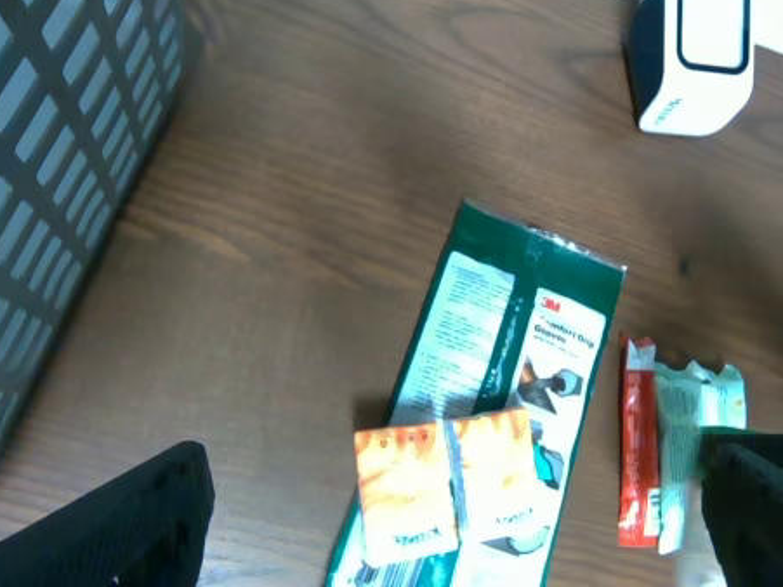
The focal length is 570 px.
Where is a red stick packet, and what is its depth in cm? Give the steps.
Location: (641, 520)
Edge pixels: (638, 341), (638, 546)
Span in the image = 546 − 341 = 205 px
Actual span ≈ 14.5 cm
Distance = focal length × actual span ÷ span in the image = 570 × 14.5 ÷ 205 = 40.3 cm
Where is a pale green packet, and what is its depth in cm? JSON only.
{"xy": [702, 396], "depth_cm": 41.3}
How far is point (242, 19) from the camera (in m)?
0.433
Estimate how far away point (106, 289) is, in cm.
35.5
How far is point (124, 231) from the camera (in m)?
0.367
